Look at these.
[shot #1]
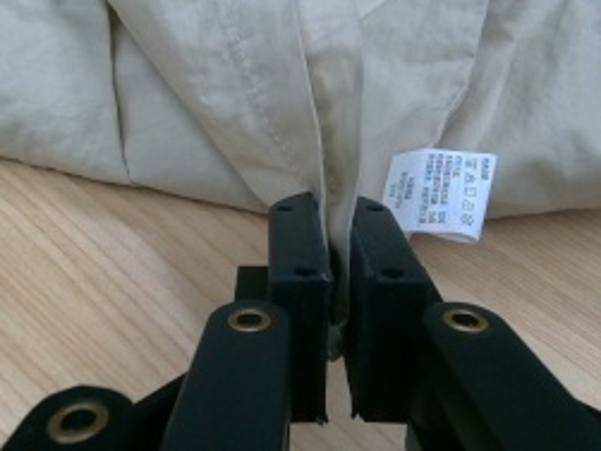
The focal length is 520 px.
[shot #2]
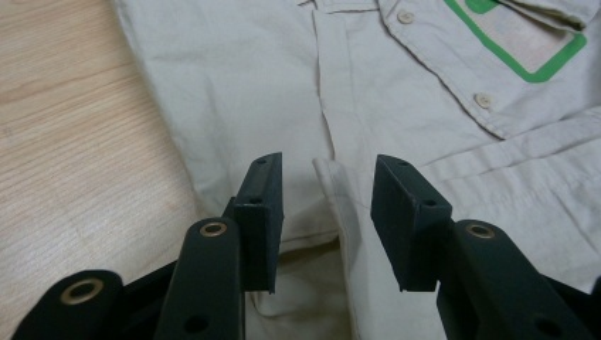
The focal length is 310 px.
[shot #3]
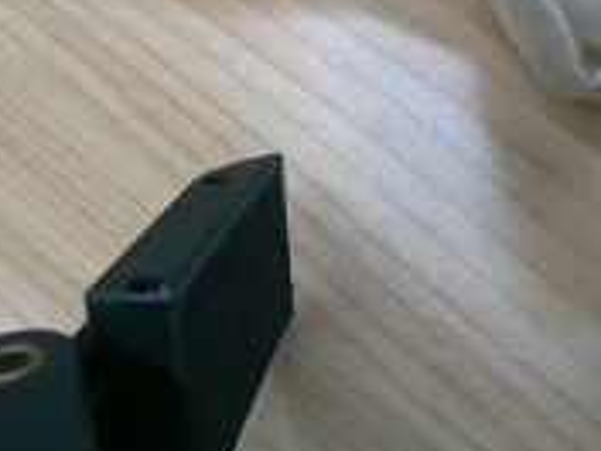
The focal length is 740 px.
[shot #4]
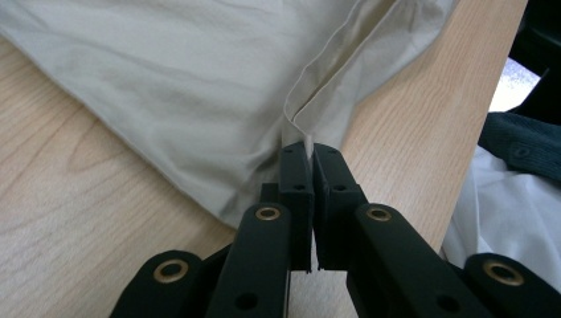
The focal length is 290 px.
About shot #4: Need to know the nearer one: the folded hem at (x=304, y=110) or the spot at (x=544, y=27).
Pretty sure it's the folded hem at (x=304, y=110).

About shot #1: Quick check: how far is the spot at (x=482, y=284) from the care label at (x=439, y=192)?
Approximately 0.046 meters.

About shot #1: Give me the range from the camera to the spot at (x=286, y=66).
Roughly 0.117 meters from the viewpoint.

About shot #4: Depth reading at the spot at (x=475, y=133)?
About 0.155 meters.

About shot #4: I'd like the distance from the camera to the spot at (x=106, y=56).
That's 0.117 meters.

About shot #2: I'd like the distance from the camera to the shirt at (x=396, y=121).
0.175 meters from the camera.

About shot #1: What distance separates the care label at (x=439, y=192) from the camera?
The depth is 0.145 meters.

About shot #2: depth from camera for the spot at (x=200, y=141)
The camera is 0.134 meters from the spot at (x=200, y=141).

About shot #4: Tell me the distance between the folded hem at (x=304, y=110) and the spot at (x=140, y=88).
Somewhere around 0.068 meters.

